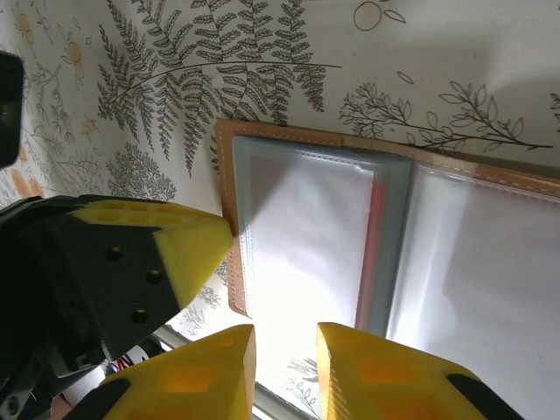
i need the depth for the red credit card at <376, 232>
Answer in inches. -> It's 4.4in away.
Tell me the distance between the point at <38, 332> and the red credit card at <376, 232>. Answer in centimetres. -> I'd say 13.0cm.
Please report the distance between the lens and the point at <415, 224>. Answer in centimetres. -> The depth is 10.5cm.
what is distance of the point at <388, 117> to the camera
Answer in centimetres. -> It's 10.8cm away.
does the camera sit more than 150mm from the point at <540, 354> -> no
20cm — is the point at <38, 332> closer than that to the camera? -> yes
